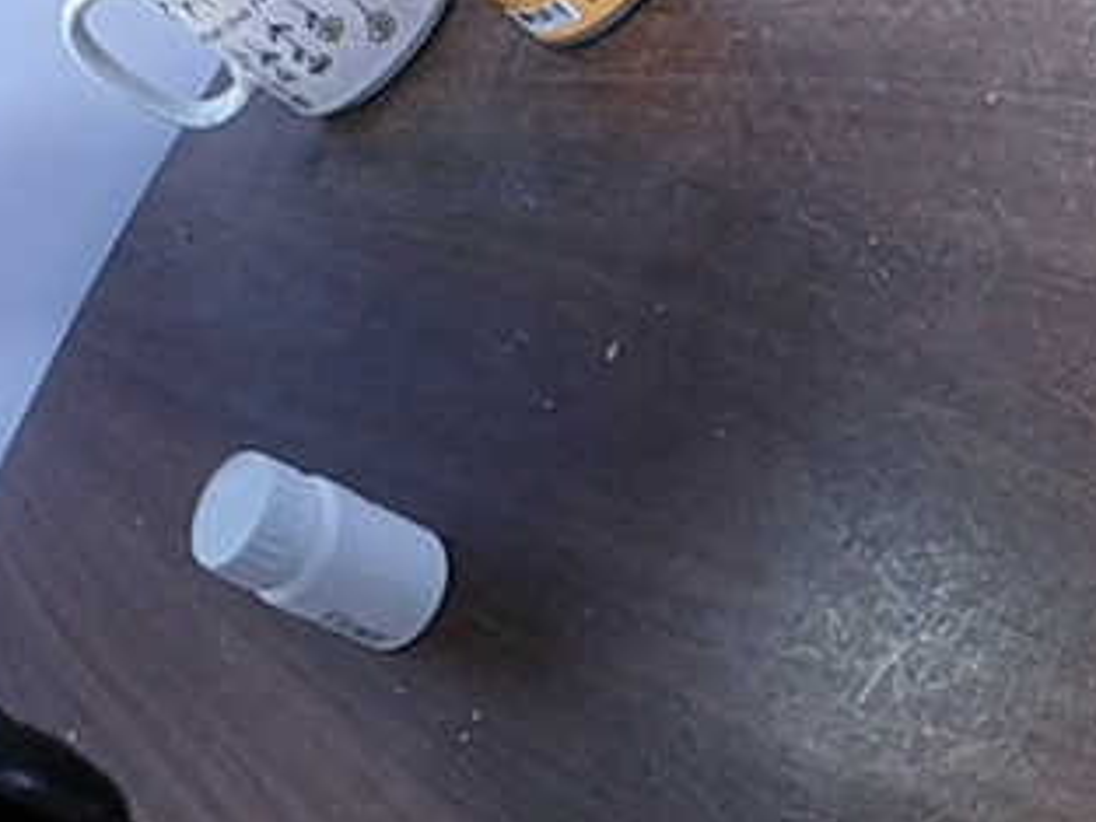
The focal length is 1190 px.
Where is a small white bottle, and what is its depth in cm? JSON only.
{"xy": [292, 536], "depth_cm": 26.0}
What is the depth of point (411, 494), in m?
0.316
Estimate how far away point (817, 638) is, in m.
0.224
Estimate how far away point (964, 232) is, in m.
0.236
